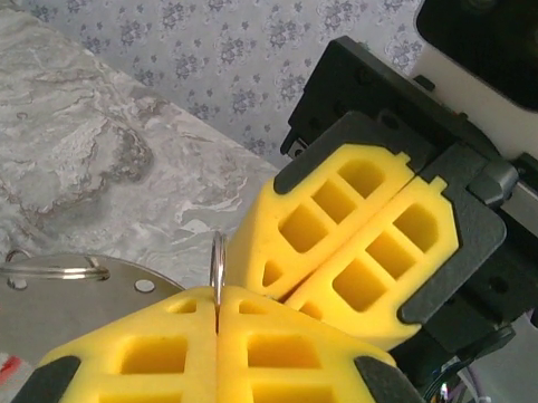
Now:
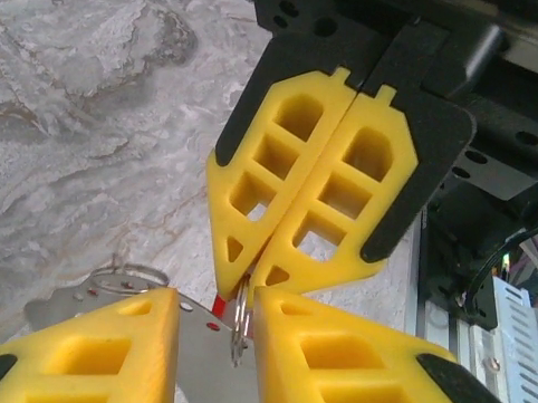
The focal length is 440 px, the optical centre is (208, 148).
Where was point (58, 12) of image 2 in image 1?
[21, 126]
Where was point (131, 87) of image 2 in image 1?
[86, 204]
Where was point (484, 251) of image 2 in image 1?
[424, 379]
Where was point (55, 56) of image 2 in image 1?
[14, 170]
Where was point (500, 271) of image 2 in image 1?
[439, 399]
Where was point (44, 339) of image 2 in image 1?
on the gripper
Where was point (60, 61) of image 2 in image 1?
[18, 176]
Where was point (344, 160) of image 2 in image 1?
moved
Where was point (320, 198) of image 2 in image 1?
moved
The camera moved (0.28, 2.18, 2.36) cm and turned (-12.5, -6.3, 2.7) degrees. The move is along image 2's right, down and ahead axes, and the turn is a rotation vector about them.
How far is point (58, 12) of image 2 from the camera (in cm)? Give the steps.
In image 1: (21, 126)
Lens distortion: small
With the camera's turn undone = (21, 126) rotated by (12.5, 6.3, -2.7) degrees = (68, 38)
Shift in y = 38 - 12 = 26 px
Pixels from centre = 38 - 148 = -110 px
Depth = (focal length * move down - pixels from centre * move ahead) / shift = (440 * 2.18 - (-110) * 2.36) / 26 = (959.2 - (-259.6)) / 26 = 1218.8 / 26 = 46.9 cm
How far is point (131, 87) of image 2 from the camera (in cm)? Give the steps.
In image 1: (86, 204)
Lens distortion: small
With the camera's turn undone = (86, 204) rotated by (12.5, 6.3, -2.7) degrees = (138, 112)
Shift in y = 112 - 87 = 25 px
Pixels from centre = 112 - 148 = -36 px
Depth = (focal length * move down - pixels from centre * move ahead) / shift = (440 * 2.18 - (-36) * 2.36) / 25 = (959.2 - (-84.96)) / 25 = 1044.16 / 25 = 41.8 cm
